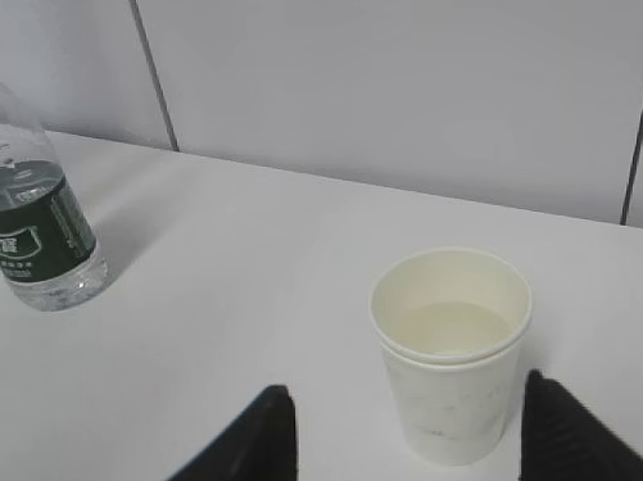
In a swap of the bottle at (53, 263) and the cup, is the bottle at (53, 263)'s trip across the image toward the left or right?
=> right
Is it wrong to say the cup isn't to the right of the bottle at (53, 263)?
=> yes
